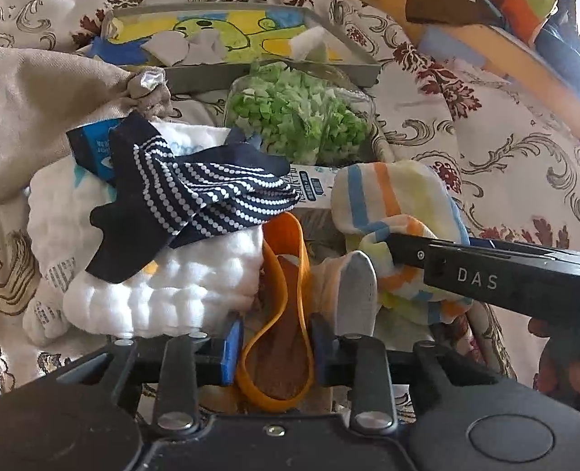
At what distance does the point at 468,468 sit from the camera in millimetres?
42

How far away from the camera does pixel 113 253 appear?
5.23 inches

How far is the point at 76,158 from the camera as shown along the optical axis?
0.143 meters

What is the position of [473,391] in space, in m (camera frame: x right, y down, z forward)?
(0.043, 0.036, 0.064)

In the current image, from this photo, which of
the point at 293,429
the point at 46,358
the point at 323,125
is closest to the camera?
the point at 293,429

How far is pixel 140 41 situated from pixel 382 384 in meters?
0.509

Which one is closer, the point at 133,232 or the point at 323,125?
the point at 133,232

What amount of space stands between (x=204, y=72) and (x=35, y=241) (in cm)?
25.5

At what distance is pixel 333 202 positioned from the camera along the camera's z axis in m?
0.246

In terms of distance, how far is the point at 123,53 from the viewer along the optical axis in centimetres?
32.7

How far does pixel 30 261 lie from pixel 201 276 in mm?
103

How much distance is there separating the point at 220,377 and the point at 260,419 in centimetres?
3.4

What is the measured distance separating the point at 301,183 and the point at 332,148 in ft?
0.241

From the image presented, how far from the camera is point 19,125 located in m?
0.156

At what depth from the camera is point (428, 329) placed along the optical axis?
21.5cm

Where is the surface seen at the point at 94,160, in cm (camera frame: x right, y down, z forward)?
(-9.4, -3.7, 14.2)

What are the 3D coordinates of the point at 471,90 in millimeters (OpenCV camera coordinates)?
(252, -201, 390)

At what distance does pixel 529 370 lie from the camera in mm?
217

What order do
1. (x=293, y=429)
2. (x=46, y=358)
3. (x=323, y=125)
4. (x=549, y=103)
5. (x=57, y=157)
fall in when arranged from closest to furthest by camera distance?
1. (x=293, y=429)
2. (x=46, y=358)
3. (x=57, y=157)
4. (x=323, y=125)
5. (x=549, y=103)

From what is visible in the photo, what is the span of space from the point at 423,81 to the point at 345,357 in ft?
1.353

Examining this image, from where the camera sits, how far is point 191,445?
0.169ft

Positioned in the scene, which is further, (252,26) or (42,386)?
(252,26)
